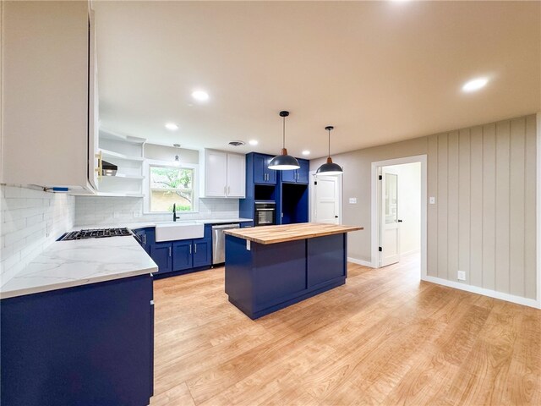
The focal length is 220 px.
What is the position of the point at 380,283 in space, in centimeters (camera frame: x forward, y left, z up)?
(355, -177, -130)

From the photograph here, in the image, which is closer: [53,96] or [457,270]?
[53,96]

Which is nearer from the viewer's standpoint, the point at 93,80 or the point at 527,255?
the point at 93,80

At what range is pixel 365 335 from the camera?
85.8 inches

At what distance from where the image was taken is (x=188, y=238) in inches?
158

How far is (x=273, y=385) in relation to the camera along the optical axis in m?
1.58

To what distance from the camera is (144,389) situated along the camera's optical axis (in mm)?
1329

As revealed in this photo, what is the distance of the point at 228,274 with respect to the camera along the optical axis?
291 cm

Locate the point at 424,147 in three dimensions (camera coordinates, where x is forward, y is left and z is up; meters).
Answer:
(3.73, -2.60, 0.93)

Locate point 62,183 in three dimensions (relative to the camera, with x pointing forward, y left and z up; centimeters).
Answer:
(114, 107, 10)

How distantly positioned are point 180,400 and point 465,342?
248 cm

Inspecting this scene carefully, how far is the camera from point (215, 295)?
122 inches

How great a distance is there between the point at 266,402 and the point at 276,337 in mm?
689

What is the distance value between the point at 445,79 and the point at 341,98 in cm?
90

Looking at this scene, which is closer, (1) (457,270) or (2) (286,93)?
(2) (286,93)

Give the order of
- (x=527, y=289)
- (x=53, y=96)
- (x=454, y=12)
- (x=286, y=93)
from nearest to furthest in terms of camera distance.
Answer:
(x=53, y=96) < (x=454, y=12) < (x=286, y=93) < (x=527, y=289)

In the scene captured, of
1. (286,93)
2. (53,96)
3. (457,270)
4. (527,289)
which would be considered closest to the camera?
(53,96)

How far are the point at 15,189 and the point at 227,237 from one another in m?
1.94

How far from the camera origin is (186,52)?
5.38 feet

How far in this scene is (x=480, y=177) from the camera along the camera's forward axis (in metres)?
3.17

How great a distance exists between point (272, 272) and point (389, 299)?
5.57ft

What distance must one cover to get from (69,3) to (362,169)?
4.57m

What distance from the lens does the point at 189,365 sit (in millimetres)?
1770
